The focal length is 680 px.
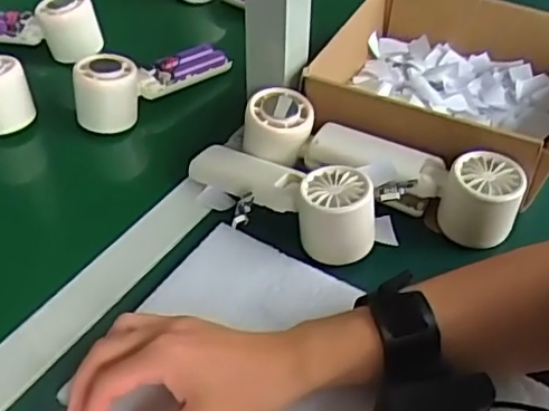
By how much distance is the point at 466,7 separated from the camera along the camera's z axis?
0.704 meters

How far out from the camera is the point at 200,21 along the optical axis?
0.816m

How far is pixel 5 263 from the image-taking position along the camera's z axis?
68.2 cm

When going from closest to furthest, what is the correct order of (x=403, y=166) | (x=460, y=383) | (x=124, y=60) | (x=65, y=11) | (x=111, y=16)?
(x=460, y=383) → (x=403, y=166) → (x=124, y=60) → (x=65, y=11) → (x=111, y=16)

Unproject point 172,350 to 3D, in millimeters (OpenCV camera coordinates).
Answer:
(-57, 81, 377)

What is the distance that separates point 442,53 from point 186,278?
0.360 m

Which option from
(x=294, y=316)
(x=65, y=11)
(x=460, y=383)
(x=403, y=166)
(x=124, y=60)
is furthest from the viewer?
(x=65, y=11)

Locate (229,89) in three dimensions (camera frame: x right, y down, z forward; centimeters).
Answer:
(-4.7, -12.2, 71.4)

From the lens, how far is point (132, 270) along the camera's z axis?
0.511 meters

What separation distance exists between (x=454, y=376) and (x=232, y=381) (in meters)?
0.131

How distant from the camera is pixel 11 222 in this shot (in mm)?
658

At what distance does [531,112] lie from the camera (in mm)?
618

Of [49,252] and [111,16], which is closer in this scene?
[49,252]

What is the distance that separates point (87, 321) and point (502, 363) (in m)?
0.282

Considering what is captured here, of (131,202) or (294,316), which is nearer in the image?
(294,316)

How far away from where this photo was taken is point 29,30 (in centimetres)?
69.6

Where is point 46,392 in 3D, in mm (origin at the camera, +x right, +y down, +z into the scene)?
(-145, 119, 430)

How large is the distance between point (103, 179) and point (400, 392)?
0.385m

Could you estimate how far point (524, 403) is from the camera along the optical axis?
0.430 meters

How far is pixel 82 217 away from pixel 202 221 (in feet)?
0.629

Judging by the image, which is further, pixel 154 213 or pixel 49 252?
pixel 49 252

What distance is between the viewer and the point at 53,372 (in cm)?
43.7

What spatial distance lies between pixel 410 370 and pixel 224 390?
0.363 ft
